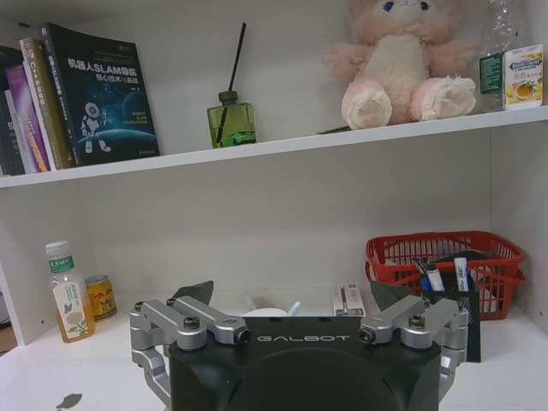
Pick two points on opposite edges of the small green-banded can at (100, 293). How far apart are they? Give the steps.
Actual size ~ 9.5 cm
Endpoints: (96, 276), (107, 316)
Size in pixels = sqrt((107 - 96)**2 + (316 - 276)**2) = 41 px
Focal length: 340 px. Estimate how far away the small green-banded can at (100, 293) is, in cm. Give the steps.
Depth = focal length * actual size / size in pixels = 340 * 9.5 / 41 = 78.8 cm
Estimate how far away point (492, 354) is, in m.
0.49
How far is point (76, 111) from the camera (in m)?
0.62
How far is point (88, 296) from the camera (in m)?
0.73
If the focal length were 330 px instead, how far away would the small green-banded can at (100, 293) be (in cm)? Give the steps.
Depth = focal length * actual size / size in pixels = 330 * 9.5 / 41 = 76.5 cm
